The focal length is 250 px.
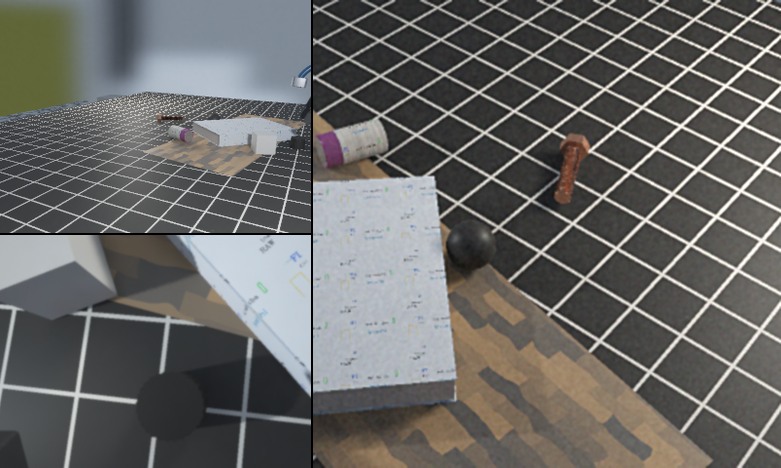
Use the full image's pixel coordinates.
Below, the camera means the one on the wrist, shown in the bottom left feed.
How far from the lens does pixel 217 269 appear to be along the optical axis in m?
0.113

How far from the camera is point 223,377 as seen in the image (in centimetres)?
13.5

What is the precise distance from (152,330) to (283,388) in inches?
3.21

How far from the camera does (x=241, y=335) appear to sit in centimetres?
13.4

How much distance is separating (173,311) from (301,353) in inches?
2.96

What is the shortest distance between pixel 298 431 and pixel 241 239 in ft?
0.335

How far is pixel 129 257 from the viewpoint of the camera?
0.158 m

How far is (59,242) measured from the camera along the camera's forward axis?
0.119 metres

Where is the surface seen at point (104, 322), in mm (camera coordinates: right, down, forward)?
(-29, -17, 158)

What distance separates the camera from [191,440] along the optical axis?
0.136 metres

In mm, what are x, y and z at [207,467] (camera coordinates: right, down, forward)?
(28, 63, 132)

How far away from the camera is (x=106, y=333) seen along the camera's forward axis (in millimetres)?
157

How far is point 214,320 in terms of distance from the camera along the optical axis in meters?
0.139
